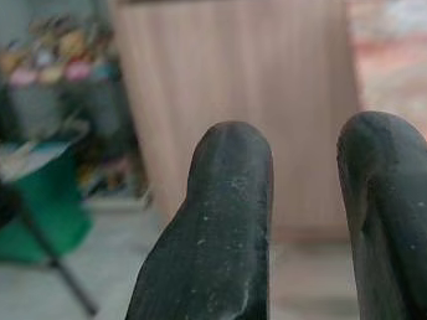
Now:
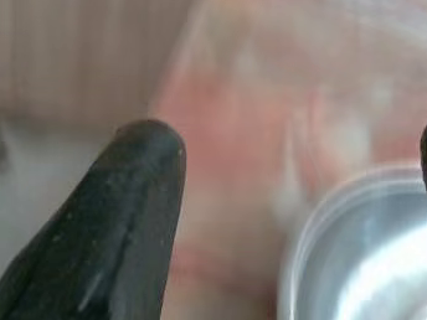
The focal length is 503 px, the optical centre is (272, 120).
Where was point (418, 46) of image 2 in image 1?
out of view
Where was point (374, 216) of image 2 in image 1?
out of view
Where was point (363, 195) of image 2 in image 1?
out of view
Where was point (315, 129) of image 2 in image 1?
out of view
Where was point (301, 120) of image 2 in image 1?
out of view
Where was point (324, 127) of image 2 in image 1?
out of view
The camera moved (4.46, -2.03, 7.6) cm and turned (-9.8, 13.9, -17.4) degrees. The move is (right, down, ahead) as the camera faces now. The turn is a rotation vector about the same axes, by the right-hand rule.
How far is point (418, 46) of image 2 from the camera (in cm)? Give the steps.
Same point in image 1: out of view, so can't triangulate
Depth ≈ 45.1 cm
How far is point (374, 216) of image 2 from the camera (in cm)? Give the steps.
Same point in image 1: out of view, so can't triangulate
Depth ≈ 20.2 cm
